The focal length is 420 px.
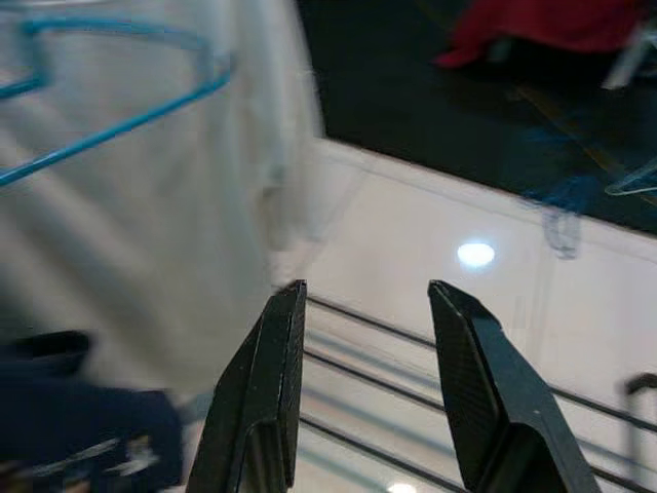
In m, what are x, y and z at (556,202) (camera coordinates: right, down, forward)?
(0.590, -0.098, 1.074)

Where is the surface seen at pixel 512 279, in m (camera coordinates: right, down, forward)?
(0.414, 0.089, 0.938)

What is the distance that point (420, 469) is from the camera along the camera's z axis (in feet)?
2.297

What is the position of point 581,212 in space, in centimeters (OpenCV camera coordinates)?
(64.2, -7.3, 105.3)

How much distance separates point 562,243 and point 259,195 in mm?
842

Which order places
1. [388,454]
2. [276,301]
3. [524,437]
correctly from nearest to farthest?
1. [524,437]
2. [276,301]
3. [388,454]

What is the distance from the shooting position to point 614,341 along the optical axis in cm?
85.3

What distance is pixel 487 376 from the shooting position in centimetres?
7.3

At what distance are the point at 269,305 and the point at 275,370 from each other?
0.066ft

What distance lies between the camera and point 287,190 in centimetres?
47.2

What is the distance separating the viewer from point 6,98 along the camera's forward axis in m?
0.236

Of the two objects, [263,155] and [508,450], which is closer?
[508,450]

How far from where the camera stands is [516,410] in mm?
67

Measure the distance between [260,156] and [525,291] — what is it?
731 mm

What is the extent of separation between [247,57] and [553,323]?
0.824 meters

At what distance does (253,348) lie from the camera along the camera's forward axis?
0.265 feet

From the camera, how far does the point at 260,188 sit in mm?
454

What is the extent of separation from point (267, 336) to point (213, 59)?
302 mm

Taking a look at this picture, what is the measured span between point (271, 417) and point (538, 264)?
102.3 cm

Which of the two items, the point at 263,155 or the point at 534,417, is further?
the point at 263,155

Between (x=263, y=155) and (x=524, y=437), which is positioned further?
(x=263, y=155)

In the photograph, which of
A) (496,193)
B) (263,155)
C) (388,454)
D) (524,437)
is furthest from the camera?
(496,193)

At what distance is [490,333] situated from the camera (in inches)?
3.22
